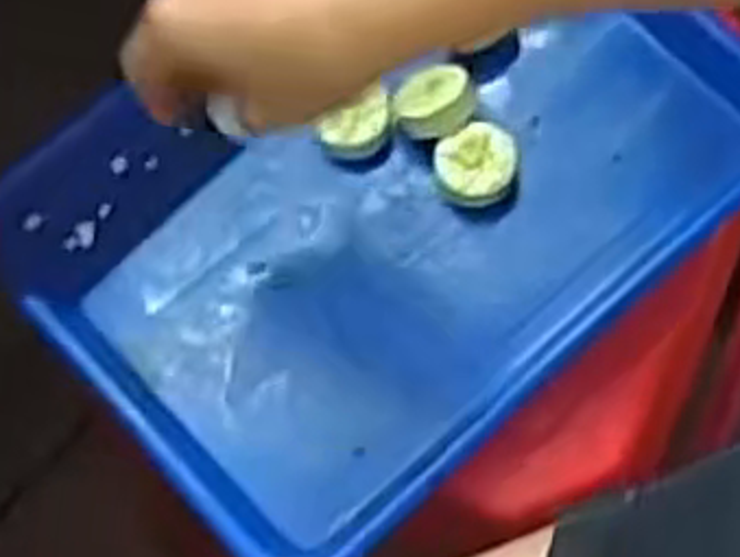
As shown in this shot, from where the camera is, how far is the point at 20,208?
704 millimetres

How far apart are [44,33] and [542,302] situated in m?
0.384

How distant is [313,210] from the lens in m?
0.703

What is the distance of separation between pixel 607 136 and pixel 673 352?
116mm

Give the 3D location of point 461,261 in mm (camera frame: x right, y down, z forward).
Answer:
(44, -8, 689)

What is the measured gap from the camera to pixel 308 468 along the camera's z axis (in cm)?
64.7

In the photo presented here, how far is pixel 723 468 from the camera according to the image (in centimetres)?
53.0

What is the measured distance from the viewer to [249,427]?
0.660m

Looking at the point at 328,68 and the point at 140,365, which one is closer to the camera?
the point at 328,68

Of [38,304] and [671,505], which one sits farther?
[38,304]

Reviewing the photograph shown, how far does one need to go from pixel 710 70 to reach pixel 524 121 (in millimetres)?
92

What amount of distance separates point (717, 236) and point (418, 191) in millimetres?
148

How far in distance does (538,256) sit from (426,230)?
0.056 m

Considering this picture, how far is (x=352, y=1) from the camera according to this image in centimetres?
47.9

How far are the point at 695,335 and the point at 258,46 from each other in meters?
0.261

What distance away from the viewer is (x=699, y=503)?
1.707 ft

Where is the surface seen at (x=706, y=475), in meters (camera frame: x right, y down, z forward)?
(0.127, 0.074, 0.532)

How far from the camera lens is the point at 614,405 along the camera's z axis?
0.641 metres

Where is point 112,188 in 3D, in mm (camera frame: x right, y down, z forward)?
(-125, -43, 713)

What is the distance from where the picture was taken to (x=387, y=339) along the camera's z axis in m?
0.679

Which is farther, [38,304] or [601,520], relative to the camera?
[38,304]
